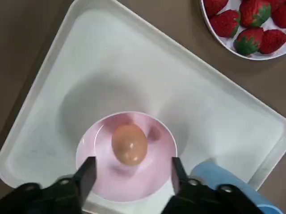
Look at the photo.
1. the depth at the brown egg at [129, 143], in millimeters? Number only.
197
2. Now determine: point [251, 147] or point [52, 60], which is farther from the camera?
point [251, 147]
3. What's the camera's distance to point [98, 38], in millimeters? Number only.
209
4. Which is closer: point [193, 188], point [159, 206]?
point [193, 188]
5. Where along the depth axis is point [57, 195], counting from the camera, in millimeters? Number only.
91
